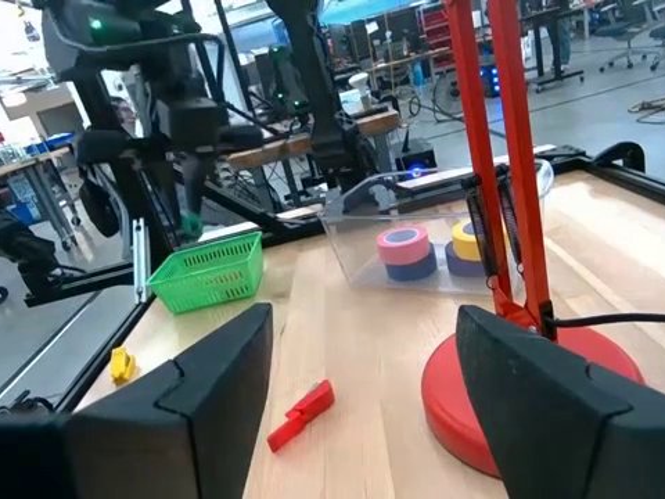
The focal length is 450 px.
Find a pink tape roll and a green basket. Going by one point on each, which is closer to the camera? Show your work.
Pink tape roll: at (403, 241), depth ≈ 47.9 cm
Green basket: at (209, 275), depth ≈ 59.7 cm
Depths: 47.9 < 59.7
Answer: pink tape roll
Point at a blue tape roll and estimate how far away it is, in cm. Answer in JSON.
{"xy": [416, 270], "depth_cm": 49.5}
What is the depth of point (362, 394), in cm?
37.7
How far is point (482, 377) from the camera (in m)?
0.091
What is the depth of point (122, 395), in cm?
6.2
